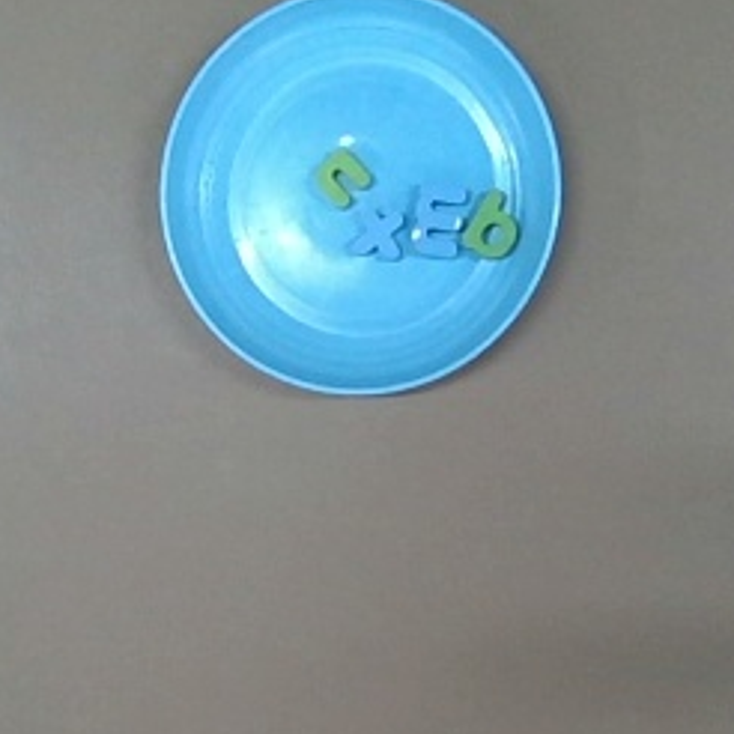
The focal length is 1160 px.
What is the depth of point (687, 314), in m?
0.596
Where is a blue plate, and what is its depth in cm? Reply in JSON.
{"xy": [365, 153], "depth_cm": 58.9}
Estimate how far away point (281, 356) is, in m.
0.594
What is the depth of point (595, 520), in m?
0.613
